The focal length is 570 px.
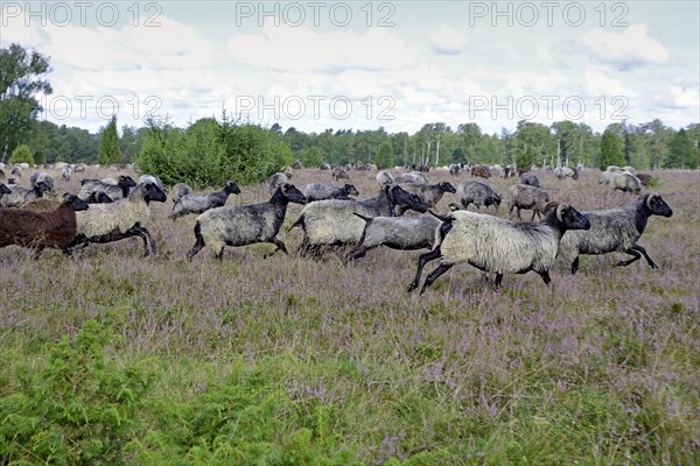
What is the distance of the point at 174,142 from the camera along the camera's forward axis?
25281 millimetres

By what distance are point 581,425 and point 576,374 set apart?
1029mm

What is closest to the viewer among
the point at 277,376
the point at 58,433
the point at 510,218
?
the point at 58,433

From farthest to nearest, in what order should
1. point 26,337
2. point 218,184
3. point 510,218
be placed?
point 218,184 → point 510,218 → point 26,337

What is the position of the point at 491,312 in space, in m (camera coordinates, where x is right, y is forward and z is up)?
(1.87, 7.51, -1.05)

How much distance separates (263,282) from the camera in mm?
8969

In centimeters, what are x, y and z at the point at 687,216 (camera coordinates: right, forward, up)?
(1164, 1964, 58)

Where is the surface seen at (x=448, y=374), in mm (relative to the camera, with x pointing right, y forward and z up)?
(878, 5074, -1262)

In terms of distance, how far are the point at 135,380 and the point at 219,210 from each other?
27.4 ft

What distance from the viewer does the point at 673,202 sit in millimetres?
24141

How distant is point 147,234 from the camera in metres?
11.7

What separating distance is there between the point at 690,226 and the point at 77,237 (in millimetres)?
16588

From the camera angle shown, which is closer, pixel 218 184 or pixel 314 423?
pixel 314 423

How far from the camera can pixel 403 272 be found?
10.2 metres

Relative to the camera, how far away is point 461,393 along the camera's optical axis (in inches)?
194

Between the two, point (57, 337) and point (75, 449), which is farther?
point (57, 337)

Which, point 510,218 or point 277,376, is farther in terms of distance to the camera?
point 510,218

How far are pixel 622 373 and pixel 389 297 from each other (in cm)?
348

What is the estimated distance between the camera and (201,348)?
6.10 metres

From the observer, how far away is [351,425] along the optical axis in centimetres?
428

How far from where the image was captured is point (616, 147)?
66.6 m

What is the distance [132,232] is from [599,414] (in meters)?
9.79

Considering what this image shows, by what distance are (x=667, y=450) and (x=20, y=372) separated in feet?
13.7
